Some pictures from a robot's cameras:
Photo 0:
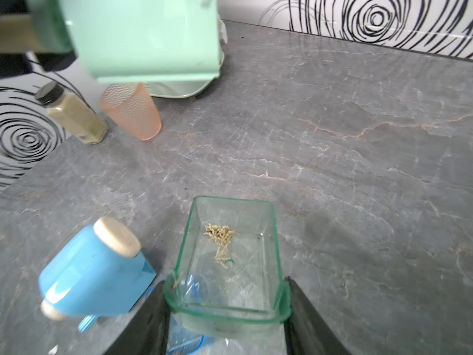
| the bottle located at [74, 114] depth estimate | 13.0in |
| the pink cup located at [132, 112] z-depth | 11.5in |
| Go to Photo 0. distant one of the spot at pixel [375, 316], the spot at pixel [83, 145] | the spot at pixel [83, 145] |
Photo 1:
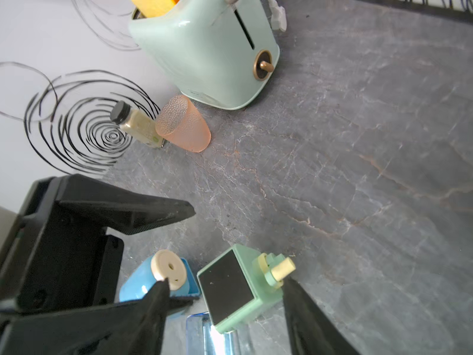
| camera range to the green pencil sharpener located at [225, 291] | 7.0in |
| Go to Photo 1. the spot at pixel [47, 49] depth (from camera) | 14.8in |
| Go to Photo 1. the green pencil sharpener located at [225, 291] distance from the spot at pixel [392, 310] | 5.9in |
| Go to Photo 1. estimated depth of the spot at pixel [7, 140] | 17.0in |
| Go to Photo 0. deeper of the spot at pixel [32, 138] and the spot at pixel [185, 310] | the spot at pixel [32, 138] |
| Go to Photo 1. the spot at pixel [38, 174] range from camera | 20.1in |
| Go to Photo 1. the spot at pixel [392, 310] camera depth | 7.2in |
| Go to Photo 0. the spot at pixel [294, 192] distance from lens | 9.1in |
